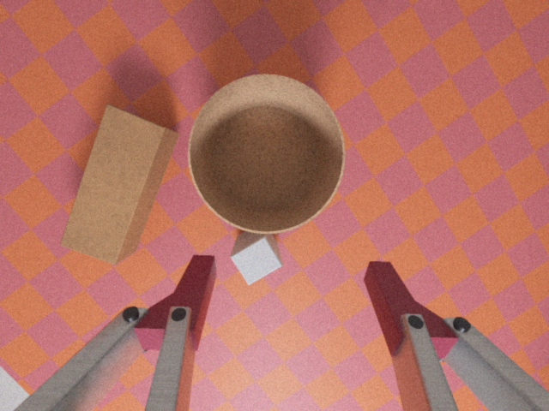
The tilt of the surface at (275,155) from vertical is 90 deg.
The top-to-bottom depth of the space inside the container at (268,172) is 6 cm.
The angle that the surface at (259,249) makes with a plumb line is 90 deg.
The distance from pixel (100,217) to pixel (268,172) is 12 cm.
